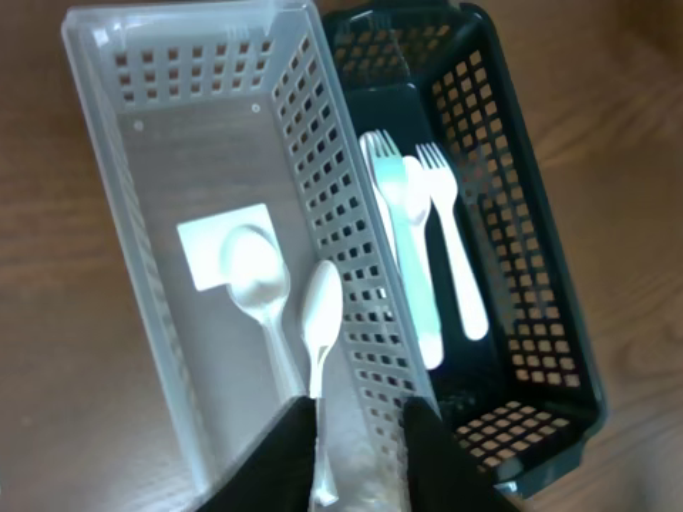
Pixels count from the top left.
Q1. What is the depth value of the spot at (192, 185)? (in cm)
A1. 30.9 centimeters.

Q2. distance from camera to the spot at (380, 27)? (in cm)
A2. 29.3 centimeters.

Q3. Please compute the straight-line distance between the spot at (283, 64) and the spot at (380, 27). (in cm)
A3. 6.7 centimeters.

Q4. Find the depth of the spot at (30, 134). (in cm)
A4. 28.2 centimeters.

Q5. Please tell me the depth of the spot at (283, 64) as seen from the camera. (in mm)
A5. 287 millimeters.

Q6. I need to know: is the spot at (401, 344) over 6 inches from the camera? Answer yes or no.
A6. Yes.

